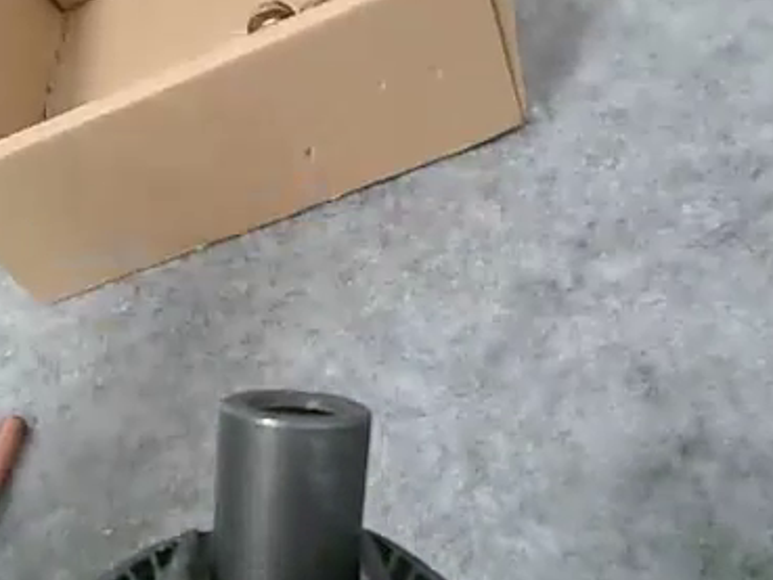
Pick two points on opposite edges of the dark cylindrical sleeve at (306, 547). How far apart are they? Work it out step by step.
Physical span ≈ 1.9 cm
Opposite edges: (211, 540), (359, 551)
Span in pixels = √((359 − 211)² + (551 − 540)²) = 148 px
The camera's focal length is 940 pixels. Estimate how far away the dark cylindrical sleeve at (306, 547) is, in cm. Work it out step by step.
Depth = focal length × physical span / span in pixels = 940 × 1.9 / 148 = 12.1 cm
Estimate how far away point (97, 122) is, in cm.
28.4
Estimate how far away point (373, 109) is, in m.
0.292
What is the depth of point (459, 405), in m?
0.267
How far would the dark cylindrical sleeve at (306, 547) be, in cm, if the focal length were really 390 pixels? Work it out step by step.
Depth = focal length × physical span / span in pixels = 390 × 1.9 / 148 = 5.0 cm
